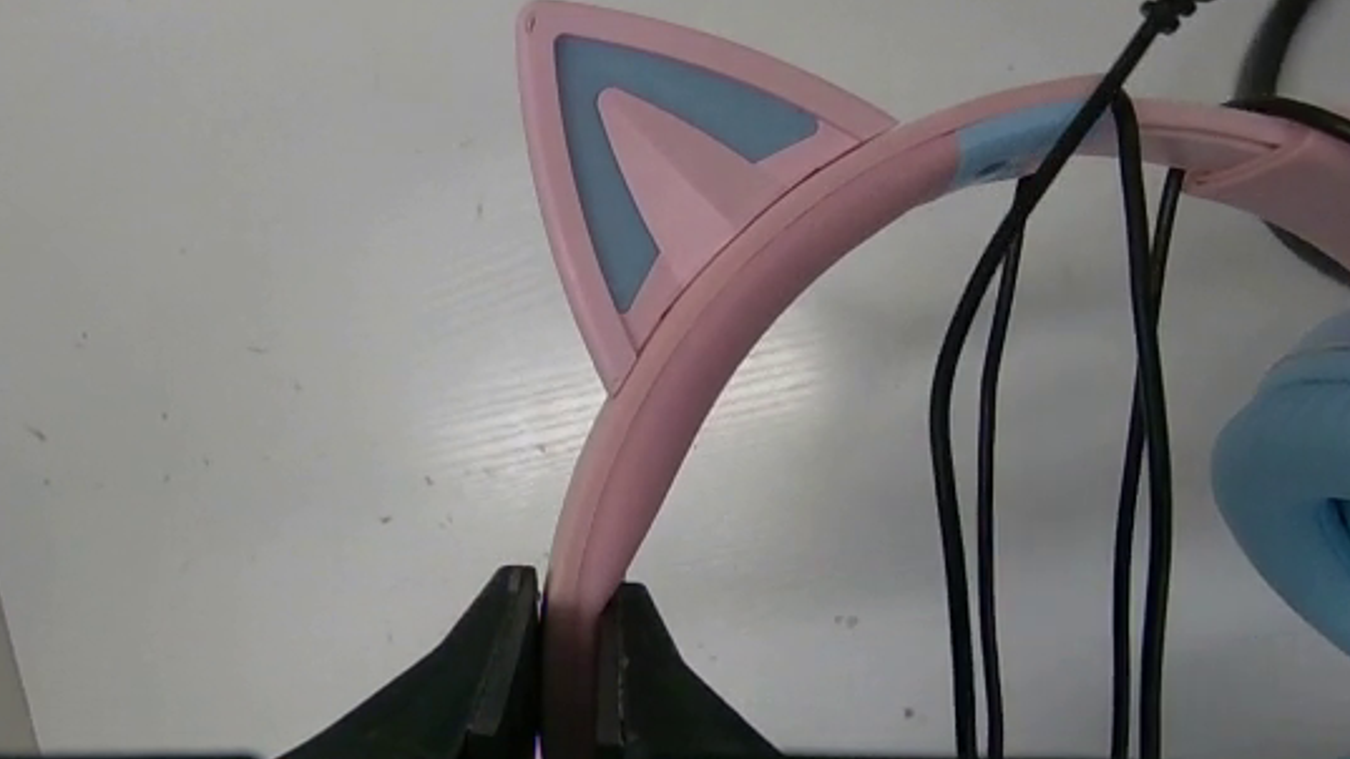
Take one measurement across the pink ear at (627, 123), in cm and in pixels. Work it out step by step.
Real span ≈ 4.1 cm
Edge pixels: (524, 14), (733, 235)
Span in pixels = √((733 − 524)² + (235 − 14)²) = 304 px
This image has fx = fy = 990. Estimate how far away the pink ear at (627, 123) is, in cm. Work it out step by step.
Distance from the camera = focal length × real span / span in pixels = 990 × 4.1 / 304 = 13.4 cm
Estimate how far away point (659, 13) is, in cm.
36.4
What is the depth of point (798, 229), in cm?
12.8
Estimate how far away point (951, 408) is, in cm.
34.4
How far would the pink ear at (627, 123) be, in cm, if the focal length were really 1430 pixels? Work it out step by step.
Distance from the camera = focal length × real span / span in pixels = 1430 × 4.1 / 304 = 19.3 cm
